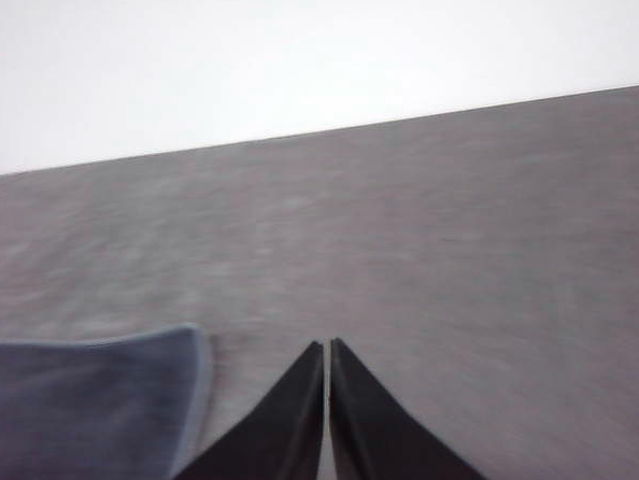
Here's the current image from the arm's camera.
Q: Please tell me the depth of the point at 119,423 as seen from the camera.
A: From the viewpoint of this photo, the point at 119,423 is 367 millimetres away.
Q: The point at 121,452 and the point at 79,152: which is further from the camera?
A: Between the point at 121,452 and the point at 79,152, the greater distance from the camera belongs to the point at 79,152.
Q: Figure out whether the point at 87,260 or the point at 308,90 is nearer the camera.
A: From the camera's viewpoint, the closer of the point at 308,90 and the point at 87,260 is the point at 87,260.
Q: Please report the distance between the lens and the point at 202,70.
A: The distance from the camera to the point at 202,70 comes out to 692 millimetres.
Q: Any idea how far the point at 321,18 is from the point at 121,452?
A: Going straight from the point at 321,18 to the point at 121,452 covers 543 millimetres.
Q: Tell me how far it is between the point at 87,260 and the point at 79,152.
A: A string stretched from the point at 87,260 to the point at 79,152 would measure 308 millimetres.
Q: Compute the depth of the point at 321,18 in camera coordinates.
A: The point at 321,18 appears at a camera distance of 636 millimetres.
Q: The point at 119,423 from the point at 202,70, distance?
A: Straight-line distance, the point at 119,423 to the point at 202,70: 497 millimetres.
